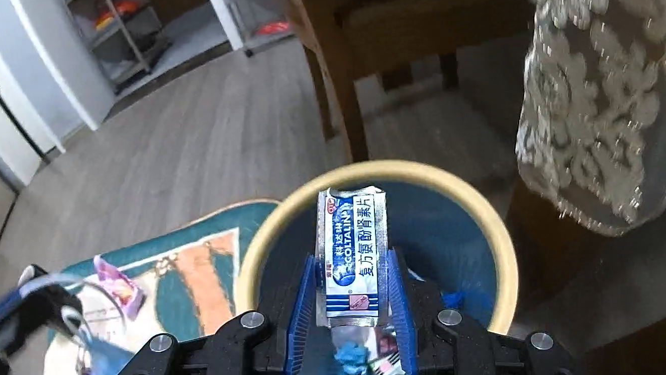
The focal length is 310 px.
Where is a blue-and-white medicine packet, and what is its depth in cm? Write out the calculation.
Position in the image: (350, 223)
Edge pixels: (350, 191), (353, 324)
Apparent size = sqrt((353 - 350)^2 + (324 - 191)^2) = 133 px
Real size: about 5.5 cm
Depth = focal length * real size / apparent size = 310 * 5.5 / 133 = 12.8 cm
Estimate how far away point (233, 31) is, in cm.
138.1
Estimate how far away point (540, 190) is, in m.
0.237
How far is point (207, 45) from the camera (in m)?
1.685
